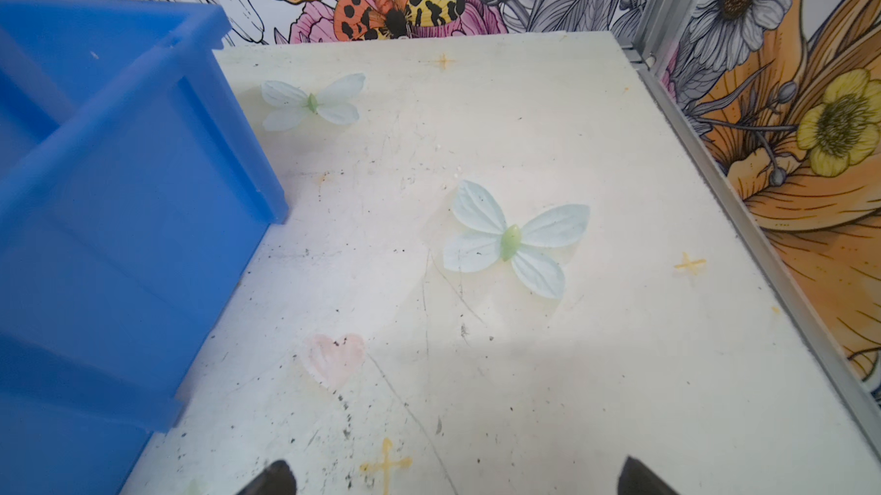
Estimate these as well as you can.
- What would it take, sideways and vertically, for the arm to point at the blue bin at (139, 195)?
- 13.8 cm left and 5.7 cm up, then it's aligned.
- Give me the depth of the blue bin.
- The depth is 14.5 cm.
